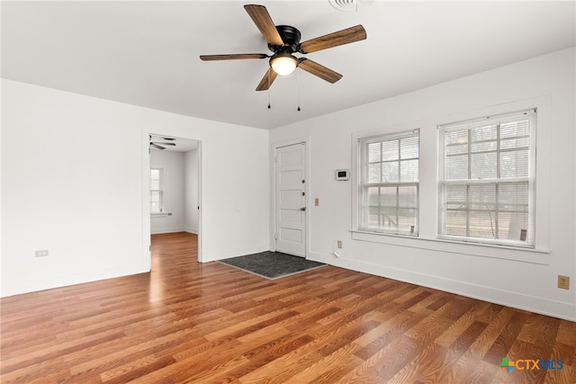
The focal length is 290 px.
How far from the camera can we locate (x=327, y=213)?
504 centimetres

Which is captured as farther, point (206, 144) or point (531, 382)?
point (206, 144)

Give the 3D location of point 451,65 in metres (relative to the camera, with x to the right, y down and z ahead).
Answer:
(1.74, -1.35, 3.10)

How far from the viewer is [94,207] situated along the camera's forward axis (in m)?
4.09

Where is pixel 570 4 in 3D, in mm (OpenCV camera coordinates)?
(2055, -1364, 2121)

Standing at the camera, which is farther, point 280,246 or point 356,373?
point 280,246

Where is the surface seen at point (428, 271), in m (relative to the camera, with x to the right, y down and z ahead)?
(1.82, 1.02, 3.75)

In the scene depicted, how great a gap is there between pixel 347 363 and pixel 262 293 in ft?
5.35

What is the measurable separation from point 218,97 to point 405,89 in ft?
8.29

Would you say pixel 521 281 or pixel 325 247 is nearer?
pixel 521 281

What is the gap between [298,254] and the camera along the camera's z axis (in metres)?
5.55

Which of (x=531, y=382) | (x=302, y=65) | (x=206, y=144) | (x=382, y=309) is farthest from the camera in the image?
(x=206, y=144)

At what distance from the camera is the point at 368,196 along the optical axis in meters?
4.53

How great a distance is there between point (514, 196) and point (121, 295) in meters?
4.61

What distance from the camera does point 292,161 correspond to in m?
5.67

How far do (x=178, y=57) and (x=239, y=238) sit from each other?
11.9 ft

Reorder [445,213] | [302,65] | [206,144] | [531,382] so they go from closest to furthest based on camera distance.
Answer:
[531,382]
[302,65]
[445,213]
[206,144]

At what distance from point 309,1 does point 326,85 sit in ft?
5.37

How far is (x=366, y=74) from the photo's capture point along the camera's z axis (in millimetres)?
3316

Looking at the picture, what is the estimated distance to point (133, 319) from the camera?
2.80 metres

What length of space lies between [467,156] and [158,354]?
12.3 feet

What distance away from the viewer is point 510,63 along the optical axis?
3.08 meters

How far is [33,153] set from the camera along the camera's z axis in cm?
363
